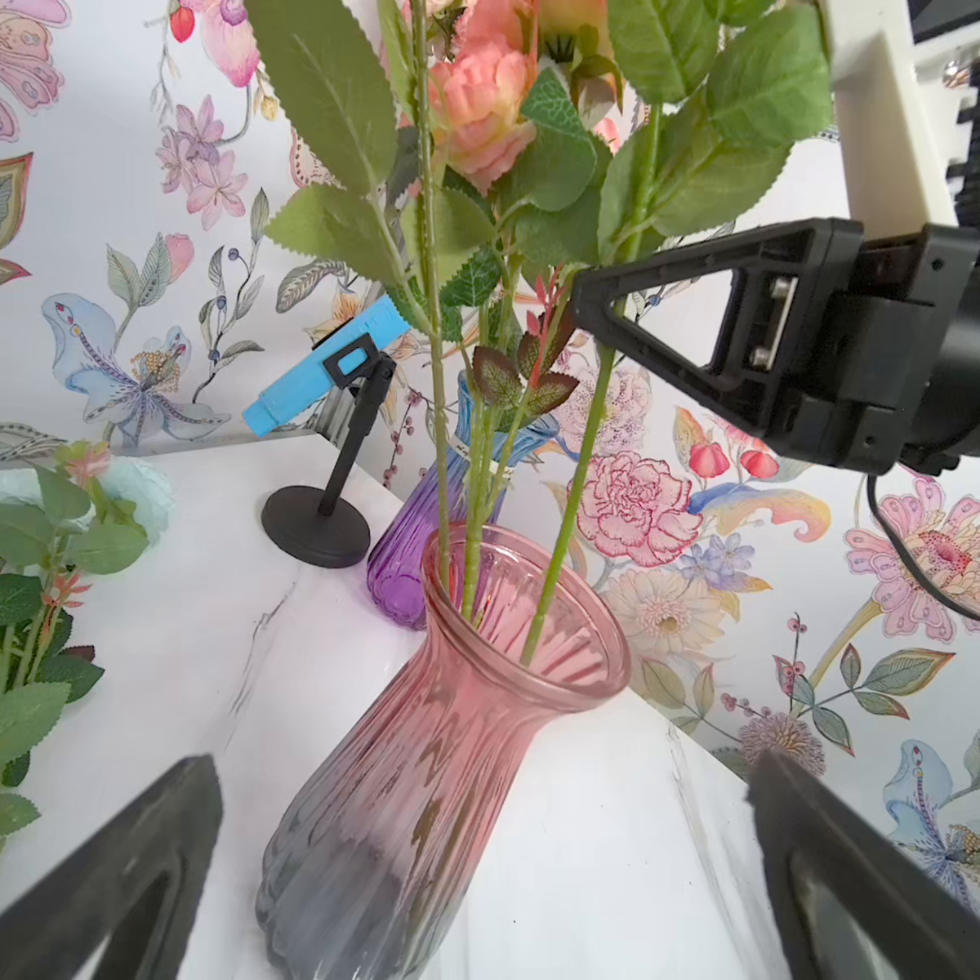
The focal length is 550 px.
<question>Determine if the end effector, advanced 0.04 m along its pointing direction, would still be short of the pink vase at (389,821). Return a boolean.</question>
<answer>true</answer>
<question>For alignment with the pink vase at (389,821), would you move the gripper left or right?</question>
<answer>Left!</answer>
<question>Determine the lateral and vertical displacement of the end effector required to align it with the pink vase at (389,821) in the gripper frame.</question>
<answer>0.043 m to the left; 0.145 m down</answer>
